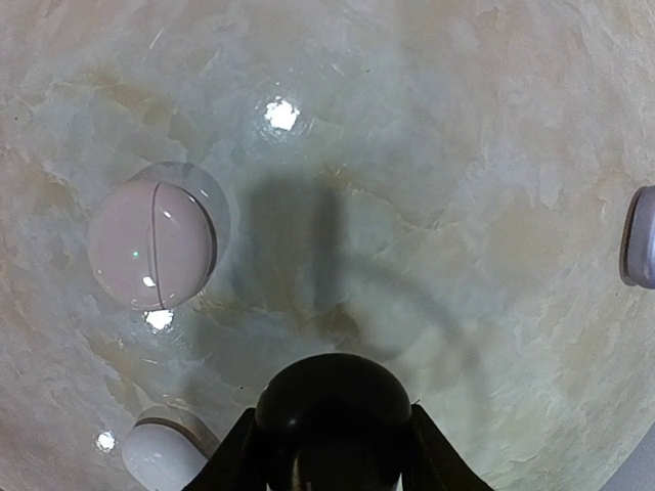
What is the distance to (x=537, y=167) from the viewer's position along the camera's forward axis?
0.465ft

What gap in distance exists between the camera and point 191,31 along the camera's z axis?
0.113 m

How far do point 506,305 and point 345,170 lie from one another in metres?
0.102

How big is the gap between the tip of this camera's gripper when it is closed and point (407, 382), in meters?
0.074

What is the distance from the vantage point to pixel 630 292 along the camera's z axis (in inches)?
6.64

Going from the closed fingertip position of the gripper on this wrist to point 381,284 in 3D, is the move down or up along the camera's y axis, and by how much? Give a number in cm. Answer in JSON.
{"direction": "up", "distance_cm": 3.6}

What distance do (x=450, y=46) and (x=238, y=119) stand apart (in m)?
0.093

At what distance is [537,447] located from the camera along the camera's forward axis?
186 mm

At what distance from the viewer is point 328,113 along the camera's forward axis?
0.415 feet

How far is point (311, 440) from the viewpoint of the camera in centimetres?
7.1

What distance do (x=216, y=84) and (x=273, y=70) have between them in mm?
23

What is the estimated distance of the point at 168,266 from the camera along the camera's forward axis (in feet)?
0.365

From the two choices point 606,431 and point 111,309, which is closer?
point 111,309

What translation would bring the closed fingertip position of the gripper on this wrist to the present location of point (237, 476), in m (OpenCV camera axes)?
(-0.021, -0.003, -0.032)

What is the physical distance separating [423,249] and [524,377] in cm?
10.6

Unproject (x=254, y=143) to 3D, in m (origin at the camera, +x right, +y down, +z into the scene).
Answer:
(-0.028, -0.038, 0.125)

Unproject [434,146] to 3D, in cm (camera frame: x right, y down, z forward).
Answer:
(4.3, -3.9, 13.4)

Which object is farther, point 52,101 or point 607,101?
point 607,101

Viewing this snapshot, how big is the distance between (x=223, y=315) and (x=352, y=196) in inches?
2.80

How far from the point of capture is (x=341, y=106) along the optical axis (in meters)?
0.126

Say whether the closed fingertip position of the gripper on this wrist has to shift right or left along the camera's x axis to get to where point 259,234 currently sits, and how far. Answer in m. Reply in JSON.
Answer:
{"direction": "left", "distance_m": 0.028}

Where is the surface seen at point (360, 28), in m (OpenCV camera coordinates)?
(0.013, -0.086, 0.120)

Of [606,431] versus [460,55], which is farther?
[606,431]

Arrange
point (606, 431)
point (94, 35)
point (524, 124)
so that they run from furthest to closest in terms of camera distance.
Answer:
point (606, 431) > point (524, 124) > point (94, 35)

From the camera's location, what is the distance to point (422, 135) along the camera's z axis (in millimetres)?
132

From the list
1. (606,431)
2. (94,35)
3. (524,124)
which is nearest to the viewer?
(94,35)

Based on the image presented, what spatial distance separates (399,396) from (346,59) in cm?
11.8
